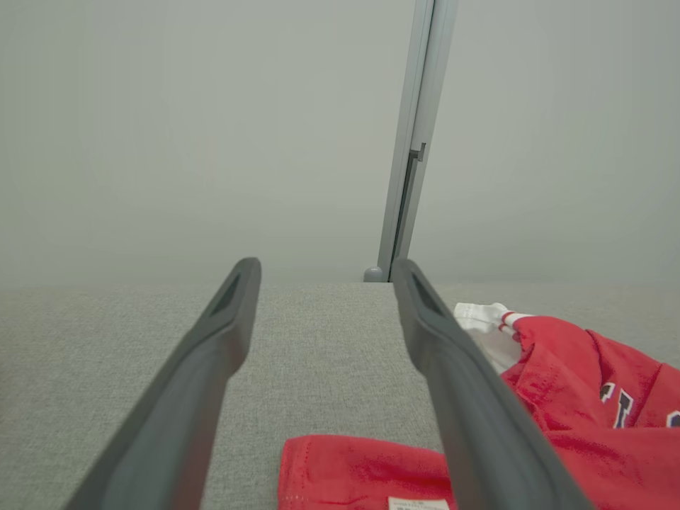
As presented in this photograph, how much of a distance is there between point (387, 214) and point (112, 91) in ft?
1.719

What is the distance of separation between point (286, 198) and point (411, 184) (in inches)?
9.66

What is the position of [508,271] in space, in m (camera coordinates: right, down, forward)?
(0.384, 0.038, 0.790)

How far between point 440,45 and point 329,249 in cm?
41.8

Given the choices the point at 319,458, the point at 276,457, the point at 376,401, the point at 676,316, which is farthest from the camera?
the point at 676,316

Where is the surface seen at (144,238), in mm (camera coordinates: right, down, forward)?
(-375, -31, 656)

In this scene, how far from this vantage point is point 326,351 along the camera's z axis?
30.2 centimetres

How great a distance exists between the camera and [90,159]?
58.2cm

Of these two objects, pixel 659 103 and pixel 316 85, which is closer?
pixel 316 85

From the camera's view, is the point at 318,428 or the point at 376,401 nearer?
the point at 318,428

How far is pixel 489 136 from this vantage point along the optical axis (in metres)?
0.647

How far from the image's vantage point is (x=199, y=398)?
2.51 inches

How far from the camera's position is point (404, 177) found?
0.679 meters

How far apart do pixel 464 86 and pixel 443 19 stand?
0.371 ft

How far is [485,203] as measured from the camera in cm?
70.9

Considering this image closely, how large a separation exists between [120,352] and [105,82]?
478 mm

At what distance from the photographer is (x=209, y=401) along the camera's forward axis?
0.218 feet

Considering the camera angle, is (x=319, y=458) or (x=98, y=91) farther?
(x=98, y=91)

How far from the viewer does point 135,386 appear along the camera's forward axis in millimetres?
253

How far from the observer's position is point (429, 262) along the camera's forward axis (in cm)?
75.5

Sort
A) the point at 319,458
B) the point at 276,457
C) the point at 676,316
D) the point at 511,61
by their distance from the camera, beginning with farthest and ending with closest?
the point at 511,61 > the point at 676,316 > the point at 276,457 > the point at 319,458

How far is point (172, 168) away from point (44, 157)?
21.4 cm

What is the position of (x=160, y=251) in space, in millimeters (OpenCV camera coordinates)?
(-351, -6, 672)
